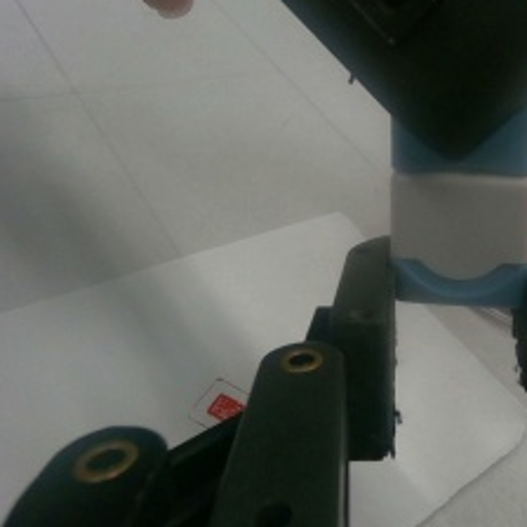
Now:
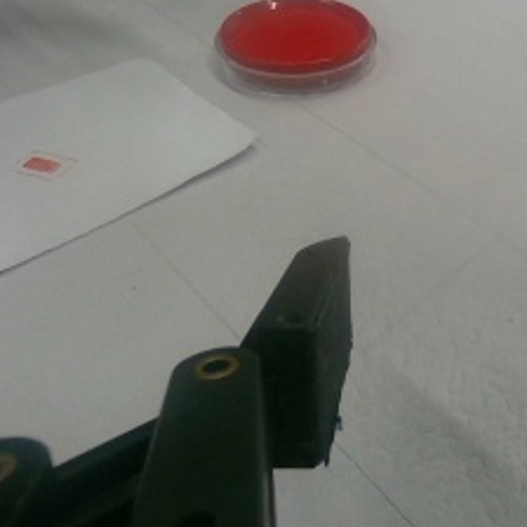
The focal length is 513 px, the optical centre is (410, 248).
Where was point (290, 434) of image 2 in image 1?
on the gripper
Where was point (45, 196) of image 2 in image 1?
hidden
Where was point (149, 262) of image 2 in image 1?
out of view
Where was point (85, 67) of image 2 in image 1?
[264, 212]
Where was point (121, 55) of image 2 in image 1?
[306, 200]
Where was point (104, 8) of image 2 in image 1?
[272, 109]
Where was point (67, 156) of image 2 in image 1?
hidden
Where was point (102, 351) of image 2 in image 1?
out of view
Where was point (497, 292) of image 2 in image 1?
out of view
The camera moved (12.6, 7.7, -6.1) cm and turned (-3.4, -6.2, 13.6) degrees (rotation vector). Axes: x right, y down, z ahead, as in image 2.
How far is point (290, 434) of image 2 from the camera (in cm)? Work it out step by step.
Match in image 1: it moves with the camera, so can't triangulate
Depth by eye ≈ 7.3 cm
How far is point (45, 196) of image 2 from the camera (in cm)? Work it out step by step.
Match in image 1: hidden, so can't triangulate
Depth by eye ≈ 19.1 cm
